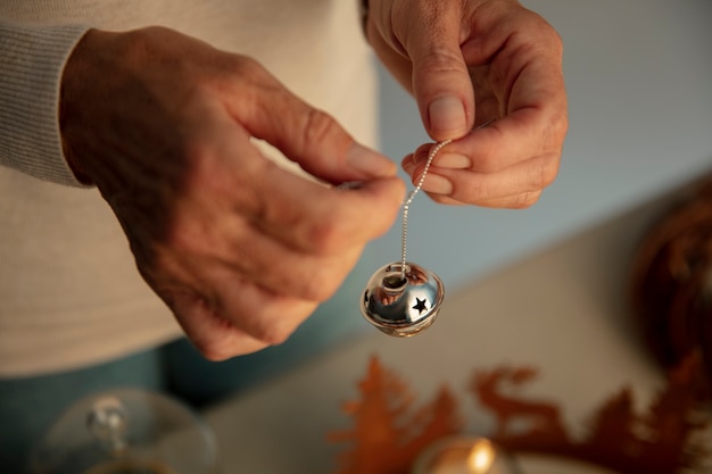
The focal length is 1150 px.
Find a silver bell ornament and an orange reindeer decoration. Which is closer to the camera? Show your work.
Silver bell ornament: at (404, 285), depth ~ 45.2 cm
Orange reindeer decoration: at (515, 405), depth ~ 71.5 cm
Depths: 45.2 < 71.5
Closer: silver bell ornament
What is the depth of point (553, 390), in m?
0.787
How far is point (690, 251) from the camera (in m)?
0.796
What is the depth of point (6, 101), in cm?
44.4
